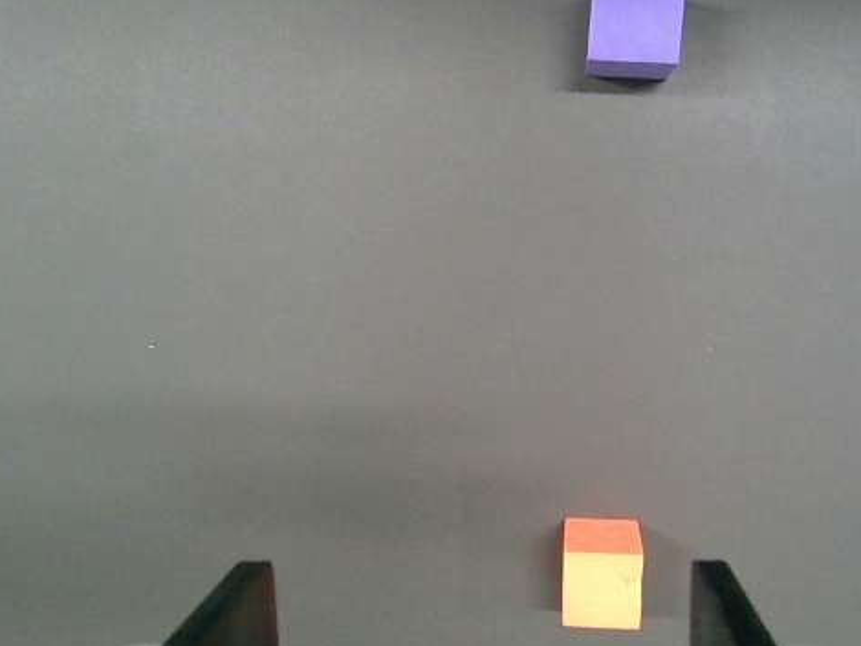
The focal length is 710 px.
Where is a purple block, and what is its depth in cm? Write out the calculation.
Pixel: (636, 21)
Endpoints: (588, 20), (681, 27)
Apparent size = sqrt((681 - 588)^2 + (27 - 20)^2) = 93 px
Physical size: about 6.2 cm
Depth = focal length * physical size / apparent size = 710 * 6.2 / 93 = 47.3 cm
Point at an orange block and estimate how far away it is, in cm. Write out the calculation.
Pixel: (601, 573)
Endpoints: (602, 518), (602, 628)
Apparent size = 628 - 518 = 110 px
Physical size: about 8.5 cm
Depth = focal length * physical size / apparent size = 710 * 8.5 / 110 = 54.9 cm
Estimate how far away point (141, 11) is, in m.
0.553
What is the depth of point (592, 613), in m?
0.547
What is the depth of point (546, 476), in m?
0.590
